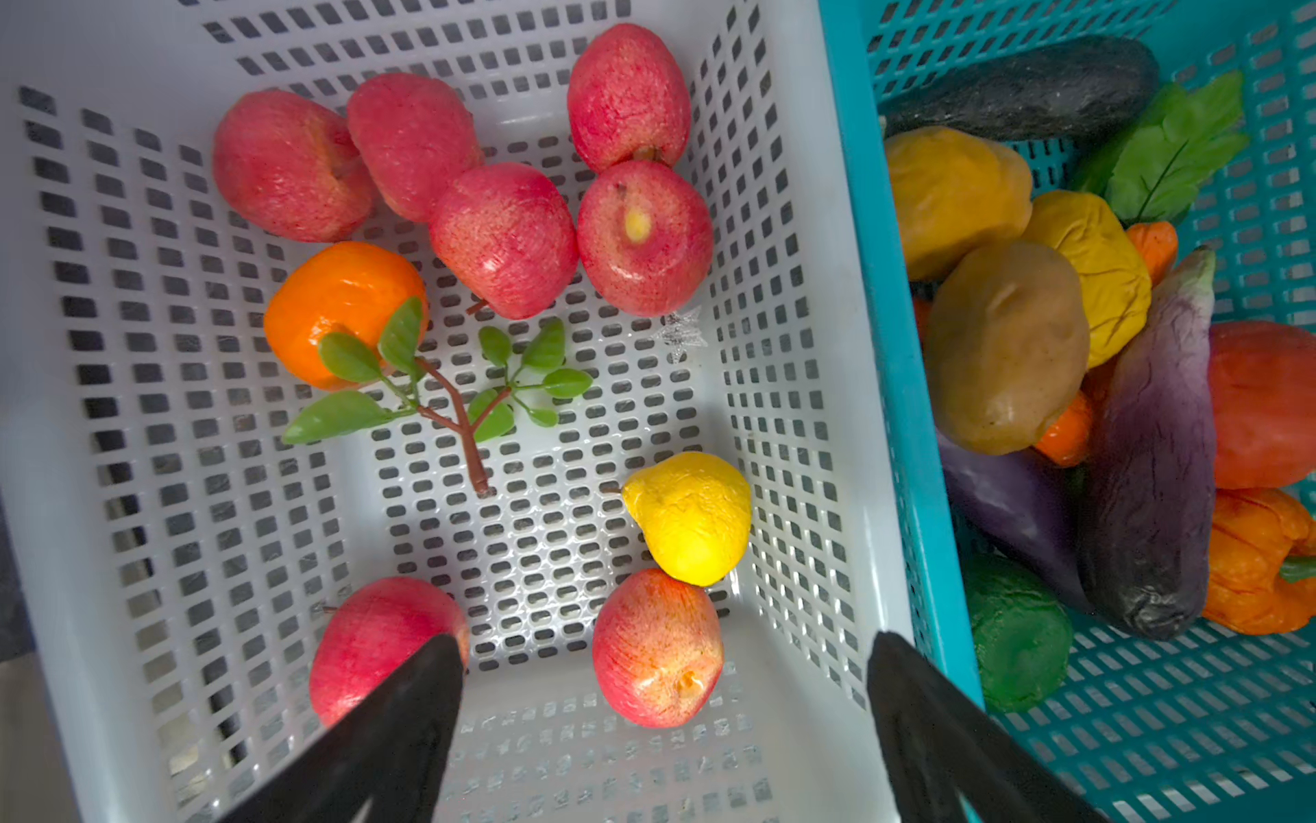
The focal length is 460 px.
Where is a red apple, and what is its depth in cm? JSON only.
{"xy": [655, 629], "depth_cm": 19.3}
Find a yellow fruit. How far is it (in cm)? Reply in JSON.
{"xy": [687, 498], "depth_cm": 19.9}
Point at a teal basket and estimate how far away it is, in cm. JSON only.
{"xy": [1176, 730], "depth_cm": 20.5}
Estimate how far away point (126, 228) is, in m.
0.166
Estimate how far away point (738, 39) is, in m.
0.171
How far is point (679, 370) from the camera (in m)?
0.249
